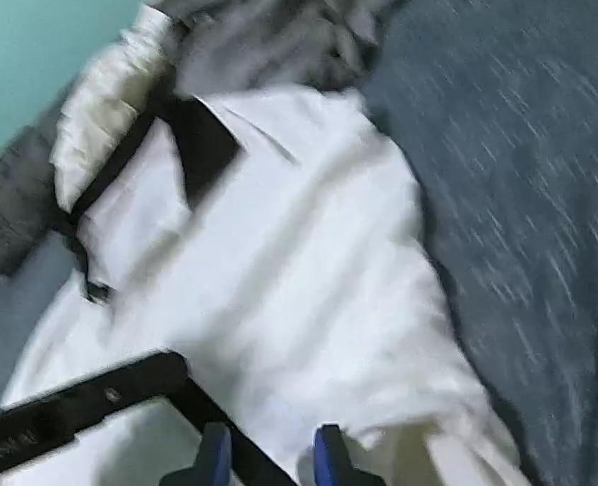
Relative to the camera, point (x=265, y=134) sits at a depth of 283 mm.
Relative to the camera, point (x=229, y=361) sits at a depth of 197 mm.
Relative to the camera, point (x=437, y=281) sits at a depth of 153 mm.
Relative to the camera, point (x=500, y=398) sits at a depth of 114 mm.
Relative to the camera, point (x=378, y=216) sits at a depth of 180 mm.
